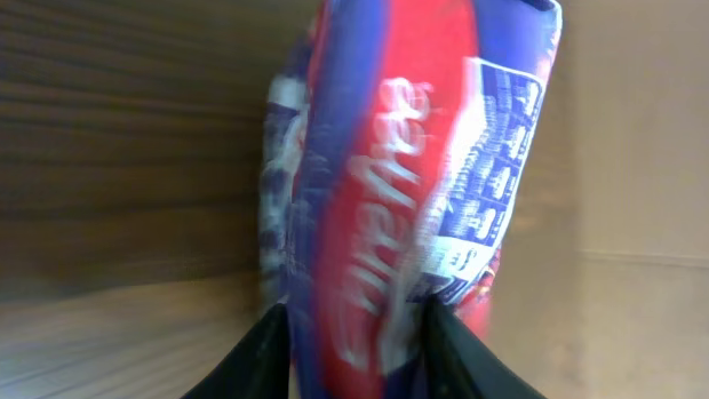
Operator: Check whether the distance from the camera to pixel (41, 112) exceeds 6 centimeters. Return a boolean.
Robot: true
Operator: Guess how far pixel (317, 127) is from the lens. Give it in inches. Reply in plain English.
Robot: The range from the camera to pixel (317, 127) is 3.2 inches.
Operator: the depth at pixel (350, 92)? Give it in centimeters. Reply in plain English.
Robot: The range from the camera to pixel (350, 92) is 7.8 centimeters.
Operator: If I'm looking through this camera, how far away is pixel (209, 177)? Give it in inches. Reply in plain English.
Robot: Pixel (209, 177) is at a depth of 6.1 inches.
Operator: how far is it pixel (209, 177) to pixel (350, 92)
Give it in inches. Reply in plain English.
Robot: A string stretched from pixel (209, 177) to pixel (350, 92) would measure 3.9 inches.
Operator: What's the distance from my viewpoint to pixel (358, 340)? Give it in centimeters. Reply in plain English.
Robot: Looking through the camera, pixel (358, 340) is about 7.8 centimeters away.
